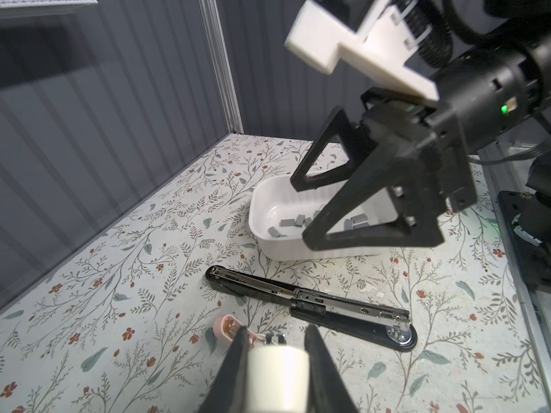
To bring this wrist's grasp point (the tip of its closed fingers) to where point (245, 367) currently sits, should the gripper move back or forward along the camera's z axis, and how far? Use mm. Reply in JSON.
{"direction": "back", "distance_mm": 19}

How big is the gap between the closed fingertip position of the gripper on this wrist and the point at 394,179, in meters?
0.09

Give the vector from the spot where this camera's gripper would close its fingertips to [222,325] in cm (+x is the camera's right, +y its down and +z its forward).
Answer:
(-5.7, 7.0, 15.8)

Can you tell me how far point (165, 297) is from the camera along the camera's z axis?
1.196 ft

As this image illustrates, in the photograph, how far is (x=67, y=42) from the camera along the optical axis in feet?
1.39

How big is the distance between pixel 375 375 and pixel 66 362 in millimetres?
392

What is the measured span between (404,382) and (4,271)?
63.9cm

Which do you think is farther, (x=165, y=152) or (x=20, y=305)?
(x=165, y=152)

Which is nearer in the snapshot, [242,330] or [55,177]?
[242,330]

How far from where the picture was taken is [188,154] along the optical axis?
72.5 cm

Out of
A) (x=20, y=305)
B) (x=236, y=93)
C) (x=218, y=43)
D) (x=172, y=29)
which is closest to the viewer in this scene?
(x=20, y=305)

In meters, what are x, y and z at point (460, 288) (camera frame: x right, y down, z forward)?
(0.251, 0.104, 0.314)

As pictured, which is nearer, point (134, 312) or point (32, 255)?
point (134, 312)

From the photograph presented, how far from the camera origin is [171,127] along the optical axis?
0.65 meters

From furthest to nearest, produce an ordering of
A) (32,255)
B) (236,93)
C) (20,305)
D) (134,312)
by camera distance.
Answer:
(236,93)
(32,255)
(20,305)
(134,312)

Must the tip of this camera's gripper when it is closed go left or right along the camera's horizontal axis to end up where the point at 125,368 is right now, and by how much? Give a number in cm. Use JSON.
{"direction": "left", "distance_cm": 19.1}

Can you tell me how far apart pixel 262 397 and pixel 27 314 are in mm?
515

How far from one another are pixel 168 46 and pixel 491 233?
0.79 m

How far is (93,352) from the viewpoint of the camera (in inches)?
12.41

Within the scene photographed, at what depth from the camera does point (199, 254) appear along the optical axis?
0.42 meters

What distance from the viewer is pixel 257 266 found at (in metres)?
0.39

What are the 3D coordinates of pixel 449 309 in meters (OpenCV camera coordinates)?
(0.224, 0.123, 0.297)

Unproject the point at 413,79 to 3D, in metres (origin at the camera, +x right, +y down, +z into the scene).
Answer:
(0.079, -0.068, 0.132)

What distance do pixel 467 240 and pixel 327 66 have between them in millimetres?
387

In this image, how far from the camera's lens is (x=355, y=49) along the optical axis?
0.407 feet

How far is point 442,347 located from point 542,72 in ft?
0.87

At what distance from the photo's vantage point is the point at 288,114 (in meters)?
0.76
